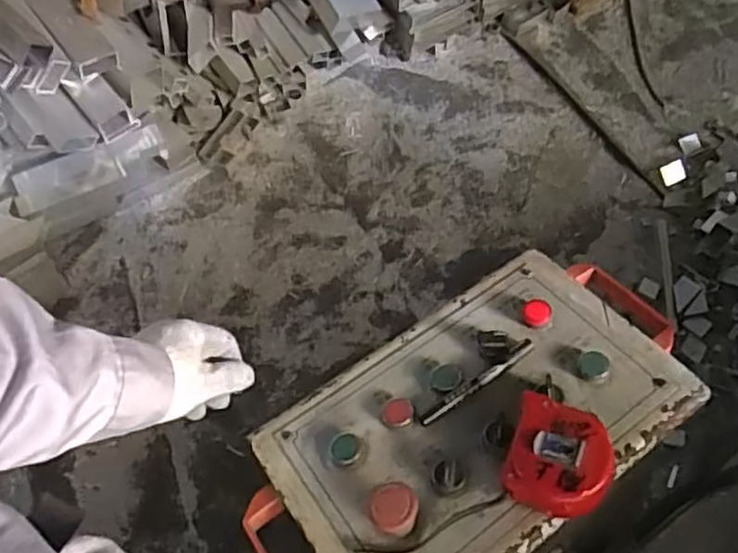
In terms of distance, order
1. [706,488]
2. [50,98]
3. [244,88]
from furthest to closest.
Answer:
[244,88] > [50,98] > [706,488]

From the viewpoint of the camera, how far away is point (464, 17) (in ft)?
5.283

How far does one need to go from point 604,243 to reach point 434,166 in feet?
1.396

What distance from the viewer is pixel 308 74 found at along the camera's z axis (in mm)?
1617

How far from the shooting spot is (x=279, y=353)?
1465 millimetres

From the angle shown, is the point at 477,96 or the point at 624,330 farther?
the point at 477,96

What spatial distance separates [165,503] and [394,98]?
3.277ft

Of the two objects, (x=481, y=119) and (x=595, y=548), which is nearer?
(x=595, y=548)

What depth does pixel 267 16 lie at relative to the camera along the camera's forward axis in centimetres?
154.5

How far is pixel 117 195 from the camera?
4.786 ft

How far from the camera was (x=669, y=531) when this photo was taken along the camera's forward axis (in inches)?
47.39

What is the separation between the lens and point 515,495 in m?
0.556

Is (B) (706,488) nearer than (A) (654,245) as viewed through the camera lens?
Yes

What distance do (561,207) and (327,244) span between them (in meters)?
0.539

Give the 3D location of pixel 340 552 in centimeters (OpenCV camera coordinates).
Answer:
(-2.2, 22.2, 57.9)

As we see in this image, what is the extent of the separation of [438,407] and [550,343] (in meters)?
0.126

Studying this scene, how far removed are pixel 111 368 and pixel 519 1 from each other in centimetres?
149.9

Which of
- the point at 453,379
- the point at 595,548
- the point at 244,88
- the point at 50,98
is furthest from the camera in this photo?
the point at 244,88

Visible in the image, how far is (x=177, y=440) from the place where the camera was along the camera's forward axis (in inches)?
54.29

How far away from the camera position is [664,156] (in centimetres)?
160.5

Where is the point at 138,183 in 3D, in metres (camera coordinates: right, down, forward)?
(-0.490, -0.200, 1.516)

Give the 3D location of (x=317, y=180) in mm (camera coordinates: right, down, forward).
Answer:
(-116, -221, 1590)

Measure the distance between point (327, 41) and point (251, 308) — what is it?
61.7 centimetres
